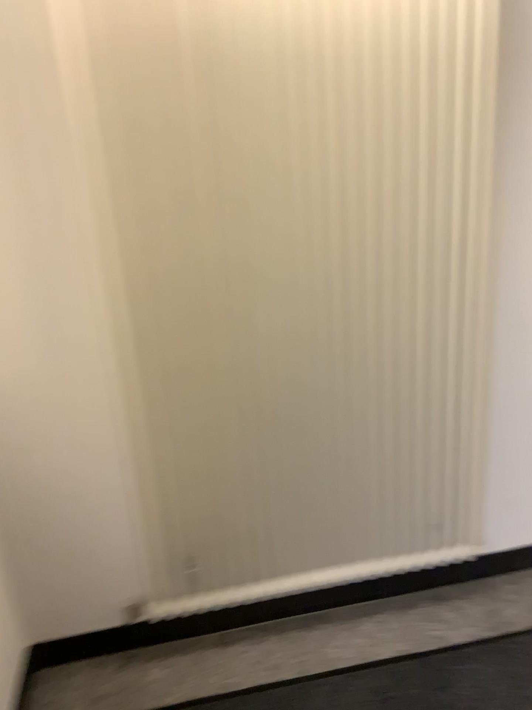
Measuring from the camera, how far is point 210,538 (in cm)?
171

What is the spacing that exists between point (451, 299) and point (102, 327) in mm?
940

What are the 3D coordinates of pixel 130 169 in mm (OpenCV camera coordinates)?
(-324, -428, 1409)

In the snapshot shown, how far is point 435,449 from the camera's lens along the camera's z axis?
5.68ft

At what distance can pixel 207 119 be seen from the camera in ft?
4.42

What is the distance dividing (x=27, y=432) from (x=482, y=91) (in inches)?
57.5

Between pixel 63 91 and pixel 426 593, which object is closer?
pixel 63 91

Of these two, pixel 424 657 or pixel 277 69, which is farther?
pixel 424 657

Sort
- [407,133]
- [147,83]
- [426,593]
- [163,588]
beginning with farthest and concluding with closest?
1. [426,593]
2. [163,588]
3. [407,133]
4. [147,83]

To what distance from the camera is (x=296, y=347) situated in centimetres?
159

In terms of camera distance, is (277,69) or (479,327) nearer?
(277,69)

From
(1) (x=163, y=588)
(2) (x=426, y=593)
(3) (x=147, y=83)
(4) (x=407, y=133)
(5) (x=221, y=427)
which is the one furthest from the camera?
(2) (x=426, y=593)

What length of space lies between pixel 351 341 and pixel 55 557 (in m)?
1.06

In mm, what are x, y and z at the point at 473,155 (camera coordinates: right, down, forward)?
(528, -484, 1479)

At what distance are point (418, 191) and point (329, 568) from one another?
1120mm

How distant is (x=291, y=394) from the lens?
1597mm

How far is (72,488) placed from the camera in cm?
165

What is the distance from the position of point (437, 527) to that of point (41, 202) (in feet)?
4.80

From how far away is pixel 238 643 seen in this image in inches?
70.3

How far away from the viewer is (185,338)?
1.51 meters

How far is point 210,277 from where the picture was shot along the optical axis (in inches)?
59.9

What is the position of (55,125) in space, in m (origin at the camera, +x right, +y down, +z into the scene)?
(-0.49, -0.52, 1.37)

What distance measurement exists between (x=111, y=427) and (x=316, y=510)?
0.64 meters
